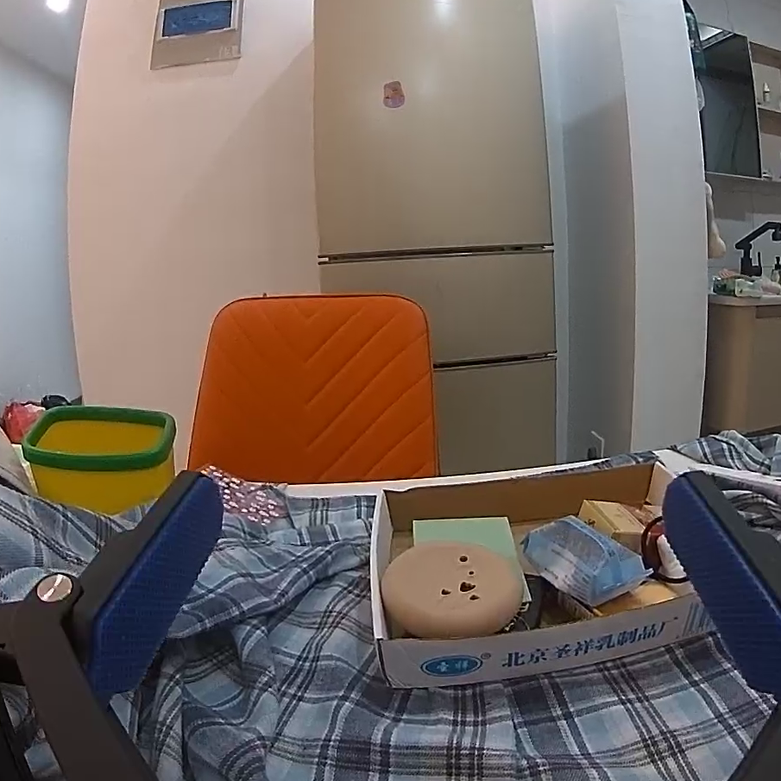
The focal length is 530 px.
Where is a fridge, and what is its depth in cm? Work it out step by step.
Position in the image: (432, 168)
Endpoints: (316, 205), (549, 194)
Size in pixels = √((549 - 316)² + (205 - 194)²) = 233 px
Physical size ≈ 51.7 cm
Depth = focal length × physical size / size in pixels = 530 × 51.7 / 233 = 117.6 cm
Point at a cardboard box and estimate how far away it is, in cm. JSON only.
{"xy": [532, 500], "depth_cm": 42.1}
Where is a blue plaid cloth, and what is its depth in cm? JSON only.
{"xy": [264, 714], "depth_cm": 19.2}
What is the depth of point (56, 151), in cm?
273.7
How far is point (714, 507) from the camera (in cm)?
9.1
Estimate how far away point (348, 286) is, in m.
1.121
